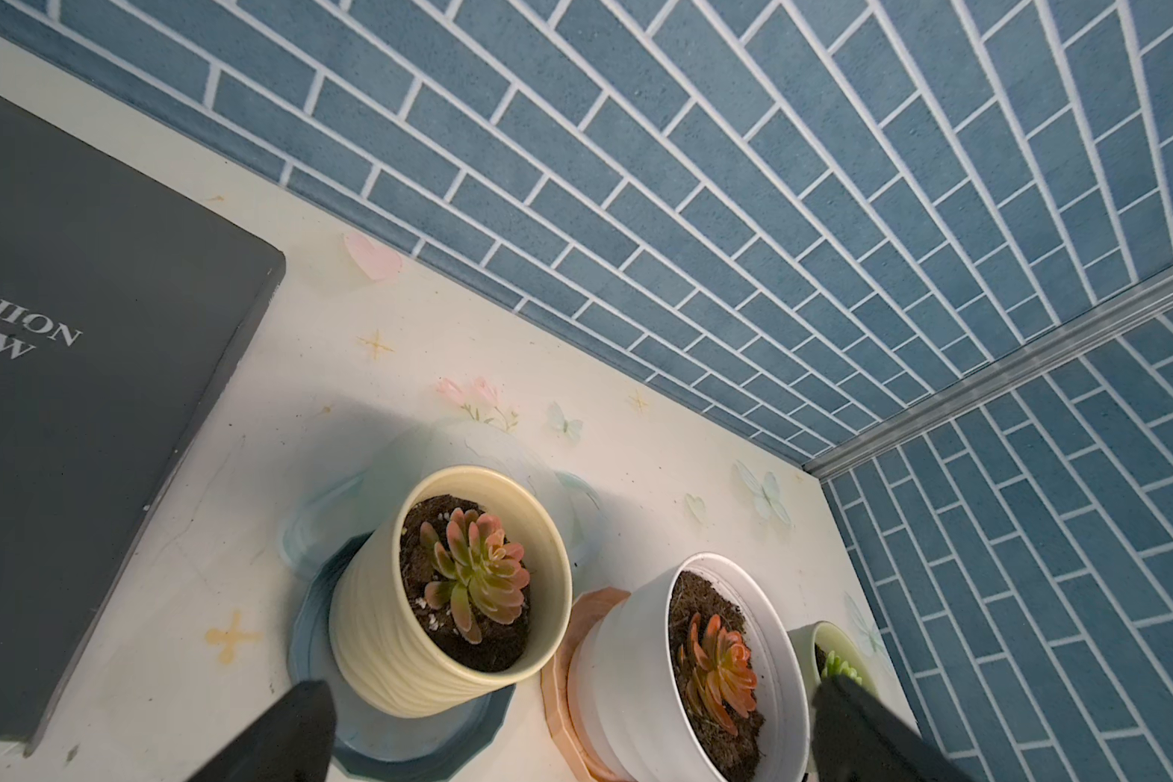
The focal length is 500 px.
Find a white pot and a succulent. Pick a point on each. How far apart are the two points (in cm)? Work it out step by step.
White pot: at (625, 706), depth ≈ 29.1 cm
Succulent: at (481, 569), depth ≈ 25.6 cm
Gap across the image ≈ 11.6 cm
Depth gap = 29.1 - 25.6 = 3.5 cm
Distance = √(gap across the image² + depth gap²) = √(11.6² + 3.5²) = 12.1 cm
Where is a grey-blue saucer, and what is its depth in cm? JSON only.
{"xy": [406, 753], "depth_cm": 27.6}
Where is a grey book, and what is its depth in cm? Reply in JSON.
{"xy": [73, 299], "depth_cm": 25.8}
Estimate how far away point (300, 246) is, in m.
0.415
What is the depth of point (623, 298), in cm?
58.4
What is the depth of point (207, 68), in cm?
39.6
